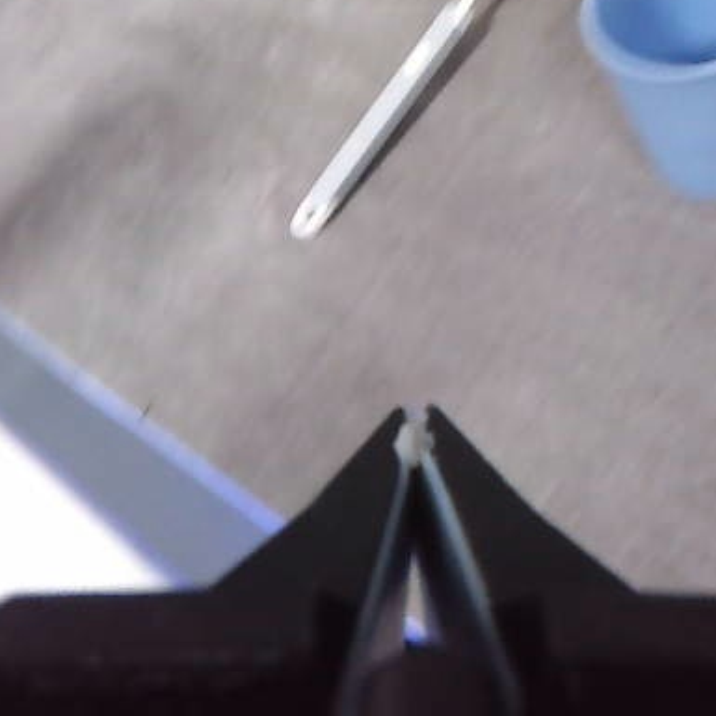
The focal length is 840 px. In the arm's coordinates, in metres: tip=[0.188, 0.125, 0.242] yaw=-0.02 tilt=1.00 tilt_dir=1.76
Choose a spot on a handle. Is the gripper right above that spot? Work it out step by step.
Handle: pixel (449, 26)
Spot straight below the gripper: (599, 669)
Error right in the image: about -0.044 m
Error up in the image: about 0.334 m
Image right, in the arm's axes = (cos(yaw), sin(yaw)) = (cos(-0.02), sin(-0.02)) = (1.000, -0.020)
Image up, in the arm's axes = (-sin(yaw), cos(yaw)) = (0.020, 1.000)
Move = error right * image right + error up * image up = -0.044 * (1.000, -0.020) + 0.334 * (0.020, 1.000) = (-0.037, 0.335) m
Goal = tip + move = (0.188, 0.125) + (-0.037, 0.335) = (0.151, 0.460) m
Length of the move = sqrt((-0.037)^2 + 0.335^2) = 0.337 m
Lined up (within 0.02 m)? 0.337 >= 0.02, so no
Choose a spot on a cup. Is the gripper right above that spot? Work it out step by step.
Cup: pixel (692, 17)
Spot straight below the gripper: (599, 669)
Error right in the image: about 0.078 m
Error up in the image: about 0.247 m
Image right, in the arm's axes = (cos(yaw), sin(yaw)) = (cos(-0.02), sin(-0.02)) = (1.000, -0.020)
Image up, in the arm's axes = (-sin(yaw), cos(yaw)) = (0.020, 1.000)
Move = error right * image right + error up * image up = 0.078 * (1.000, -0.020) + 0.247 * (0.020, 1.000) = (0.083, 0.245) m
Goal = tip + move = (0.188, 0.125) + (0.083, 0.245) = (0.271, 0.370) m
Length of the move = sqrt(0.083^2 + 0.245^2) = 0.259 m
Lined up (within 0.02 m)? 0.259 >= 0.02, so no
